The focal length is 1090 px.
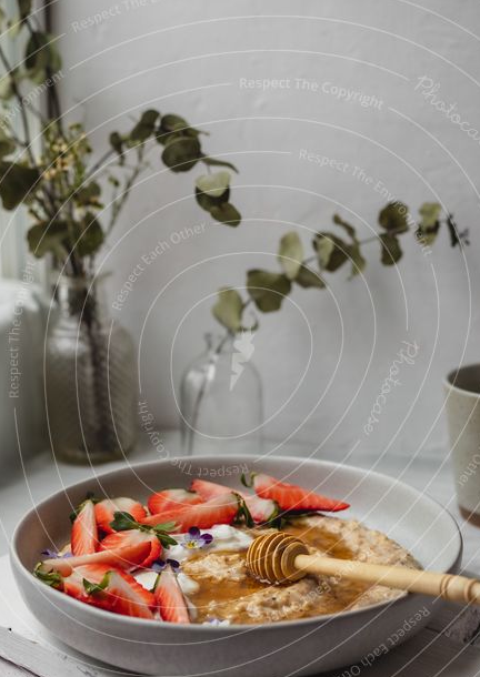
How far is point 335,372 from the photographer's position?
1.05 m

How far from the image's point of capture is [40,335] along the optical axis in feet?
3.50

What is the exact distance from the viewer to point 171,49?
104cm

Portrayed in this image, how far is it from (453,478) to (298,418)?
0.19 metres

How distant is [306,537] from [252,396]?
0.29 m

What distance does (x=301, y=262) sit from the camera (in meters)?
0.99

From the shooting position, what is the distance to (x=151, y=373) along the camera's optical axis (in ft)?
3.67

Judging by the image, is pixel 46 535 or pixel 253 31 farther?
pixel 253 31

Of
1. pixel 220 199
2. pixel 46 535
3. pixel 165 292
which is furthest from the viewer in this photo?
pixel 165 292

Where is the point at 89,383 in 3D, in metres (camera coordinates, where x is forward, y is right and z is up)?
(1.02, -0.14, -0.04)

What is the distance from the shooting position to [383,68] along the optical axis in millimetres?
971

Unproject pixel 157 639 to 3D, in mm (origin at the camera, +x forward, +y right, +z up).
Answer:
(573, -44, -161)

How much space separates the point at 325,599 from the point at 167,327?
504 millimetres

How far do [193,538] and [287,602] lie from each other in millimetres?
116

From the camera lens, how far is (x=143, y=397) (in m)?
1.12

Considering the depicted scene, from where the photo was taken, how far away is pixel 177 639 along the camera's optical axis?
0.57 metres

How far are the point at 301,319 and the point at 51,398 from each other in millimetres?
253

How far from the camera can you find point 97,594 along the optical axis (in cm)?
62

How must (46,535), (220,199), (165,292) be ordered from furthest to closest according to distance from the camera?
(165,292) → (220,199) → (46,535)

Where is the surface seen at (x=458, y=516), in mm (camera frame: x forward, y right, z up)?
(898, 182, -148)

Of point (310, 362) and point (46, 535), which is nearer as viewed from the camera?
point (46, 535)

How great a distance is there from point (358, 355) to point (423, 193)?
6.5 inches
